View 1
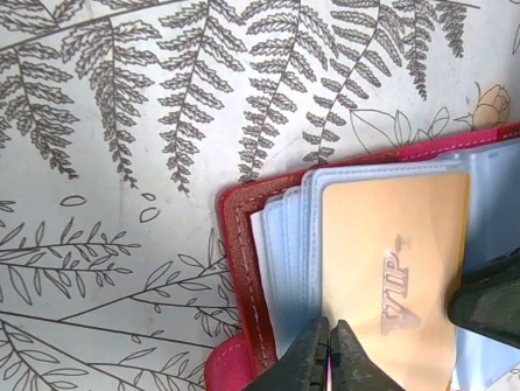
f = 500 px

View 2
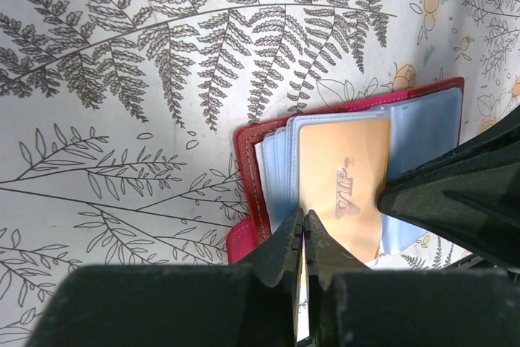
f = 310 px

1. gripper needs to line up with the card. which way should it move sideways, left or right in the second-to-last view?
Right
